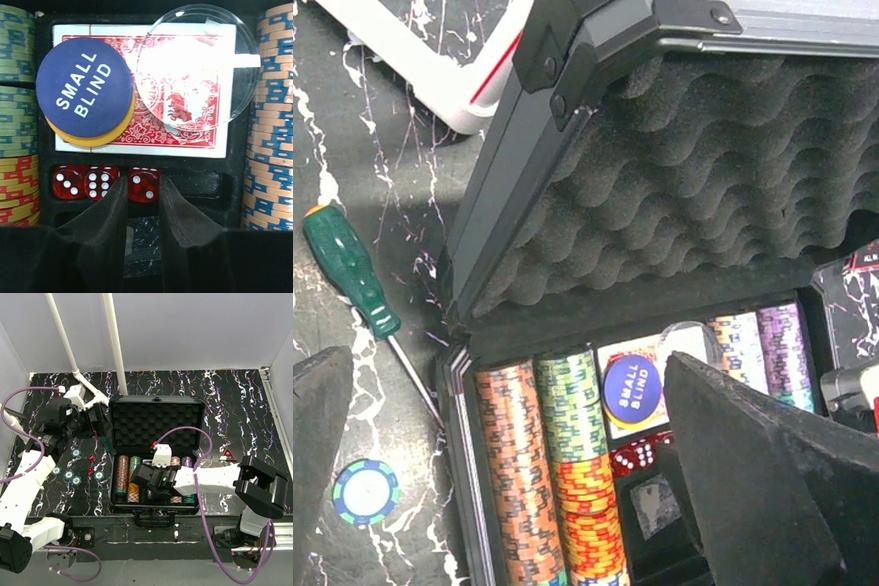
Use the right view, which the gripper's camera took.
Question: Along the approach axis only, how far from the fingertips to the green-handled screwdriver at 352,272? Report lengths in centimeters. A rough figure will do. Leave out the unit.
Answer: 13

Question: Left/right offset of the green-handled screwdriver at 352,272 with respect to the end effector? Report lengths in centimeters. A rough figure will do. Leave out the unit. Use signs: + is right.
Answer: -9

